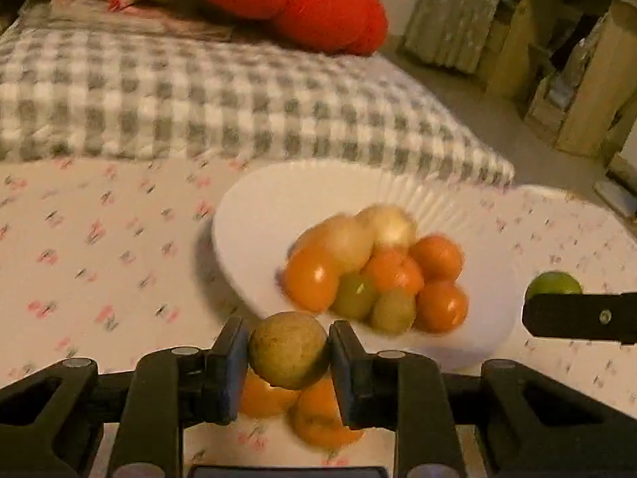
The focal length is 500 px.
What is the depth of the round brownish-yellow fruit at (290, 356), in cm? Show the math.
True size ≈ 2.3 cm
Edge pixels: (290, 312), (290, 390)
Apparent size = 390 − 312 = 78 px
Distance from the camera = focal length × true size / apparent size = 500 × 2.3 / 78 = 14.7 cm
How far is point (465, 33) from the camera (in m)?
2.188
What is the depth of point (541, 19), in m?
2.089
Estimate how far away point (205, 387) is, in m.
0.103
